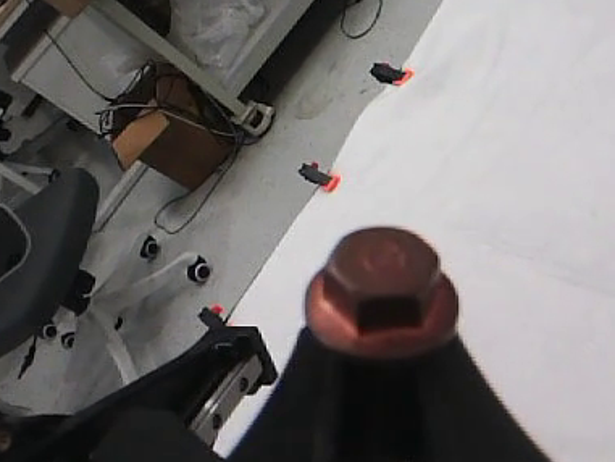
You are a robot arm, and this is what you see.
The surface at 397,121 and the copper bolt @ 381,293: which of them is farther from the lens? surface at 397,121
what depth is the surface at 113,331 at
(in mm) 2455
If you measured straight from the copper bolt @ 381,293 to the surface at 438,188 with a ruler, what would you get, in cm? 55.9
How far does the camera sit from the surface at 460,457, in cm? 8.3
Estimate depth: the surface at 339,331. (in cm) 10.3
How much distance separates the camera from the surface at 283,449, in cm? 8.6
